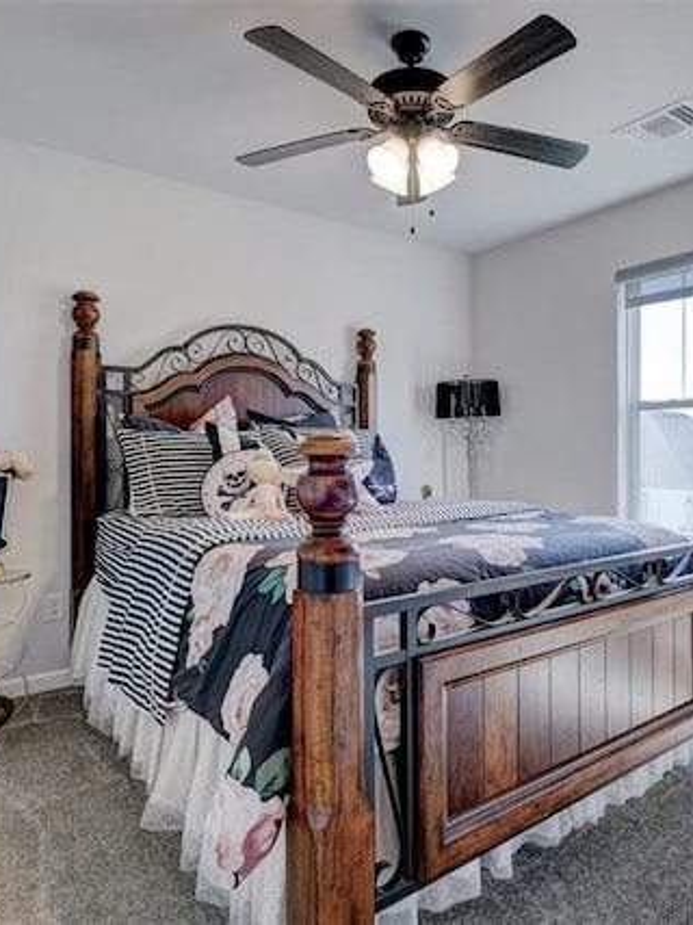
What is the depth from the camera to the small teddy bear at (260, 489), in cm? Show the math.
Edges: (260, 449), (260, 520)
True span across the line of sight ≈ 28.8 cm
Span in pixels = 520 − 449 = 71 px
Focal length ≈ 650 px
Distance from the camera = focal length × true span ÷ span in pixels = 650 × 28.8 ÷ 71 = 263.7 cm
